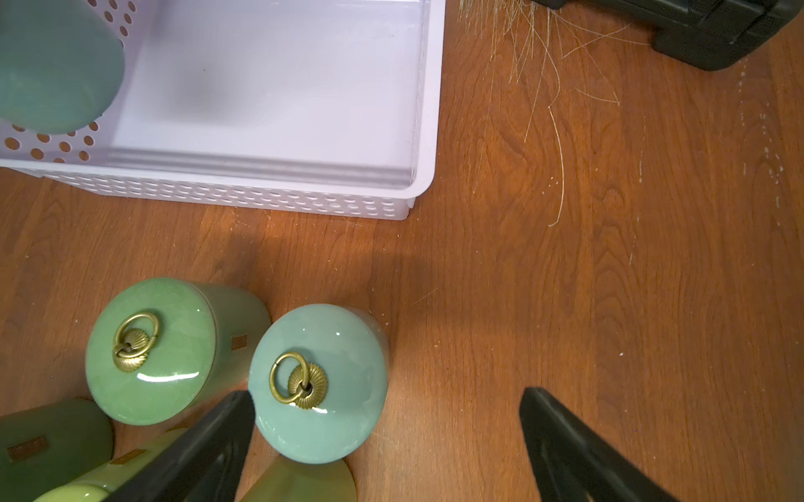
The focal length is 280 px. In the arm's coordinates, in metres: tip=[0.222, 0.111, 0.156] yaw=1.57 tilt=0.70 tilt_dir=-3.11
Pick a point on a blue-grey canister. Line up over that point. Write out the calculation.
Blue-grey canister: at (319, 382)
Going straight down, the gripper lands at: (397, 354)
Gap right in the picture: about -0.040 m
Gap up in the picture: about -0.004 m
Picture right, in the arm's axes = (cos(yaw), sin(yaw)) = (cos(1.57), sin(1.57)) = (0.001, 1.000)
Picture up, in the arm's axes = (-sin(yaw), cos(yaw)) = (-1.000, 0.001)
Move = gap right * picture right + gap up * picture up = -0.040 * (0.001, 1.000) + (-0.004) * (-1.000, 0.001) = (0.004, -0.040) m
Goal = tip + move = (0.222, 0.111) + (0.004, -0.040) = (0.226, 0.071) m
Distance to move = sqrt(0.004^2 + (-0.040)^2) = 0.040 m
Lined up to begin with (within 0.02 m)? 0.040 >= 0.02, so no
